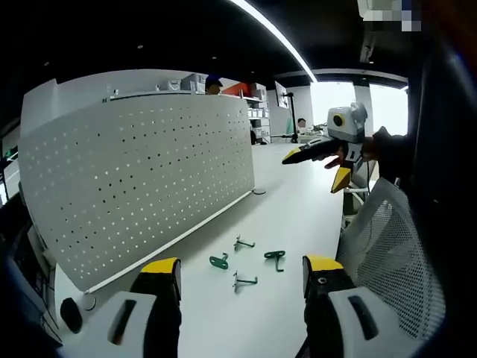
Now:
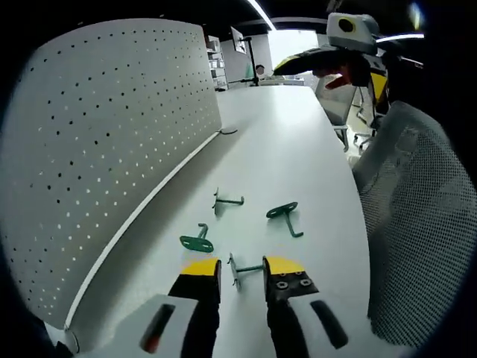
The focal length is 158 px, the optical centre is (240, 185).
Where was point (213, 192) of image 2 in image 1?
[236, 236]
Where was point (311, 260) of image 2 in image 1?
[283, 286]
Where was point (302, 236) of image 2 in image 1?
[282, 271]
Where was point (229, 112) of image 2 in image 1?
[264, 172]
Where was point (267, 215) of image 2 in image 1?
[265, 256]
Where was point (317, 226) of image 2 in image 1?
[295, 268]
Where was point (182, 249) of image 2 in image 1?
[208, 265]
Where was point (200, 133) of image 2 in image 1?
[237, 191]
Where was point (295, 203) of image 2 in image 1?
[283, 252]
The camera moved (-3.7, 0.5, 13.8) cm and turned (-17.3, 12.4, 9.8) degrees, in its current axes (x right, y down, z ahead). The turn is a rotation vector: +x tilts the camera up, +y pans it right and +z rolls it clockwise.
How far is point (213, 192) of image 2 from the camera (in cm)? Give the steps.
In image 1: (236, 236)
Lens distortion: small
With the camera's turn undone = (236, 236) rotated by (17.3, -12.4, -9.8) degrees = (207, 190)
Shift in x = 207 - 213 = -6 px, too small to triangulate
Depth ≈ 26.9 cm
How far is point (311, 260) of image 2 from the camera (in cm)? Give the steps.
In image 1: (283, 286)
Lens distortion: too large to triangulate
Depth ≈ 15.1 cm
